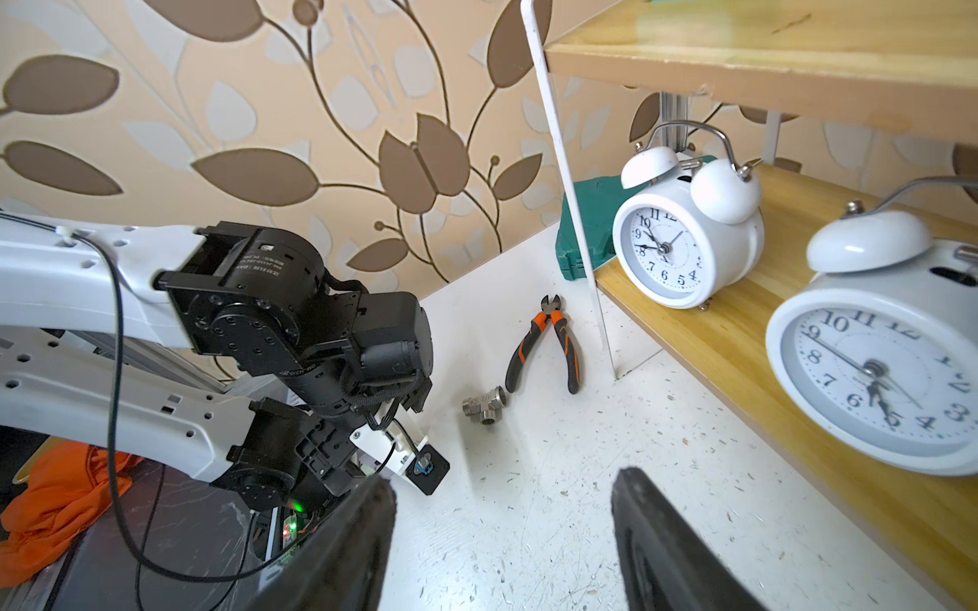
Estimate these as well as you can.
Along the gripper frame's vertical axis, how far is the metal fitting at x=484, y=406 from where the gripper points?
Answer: 21.3 cm down
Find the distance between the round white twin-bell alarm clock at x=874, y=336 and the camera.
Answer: about 14.4 cm
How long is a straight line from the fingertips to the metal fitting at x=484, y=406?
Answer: about 33.9 cm
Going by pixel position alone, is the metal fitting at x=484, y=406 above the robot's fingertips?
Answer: yes
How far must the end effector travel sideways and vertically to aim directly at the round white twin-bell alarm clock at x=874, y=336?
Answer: 15.8 cm right / 1.0 cm up
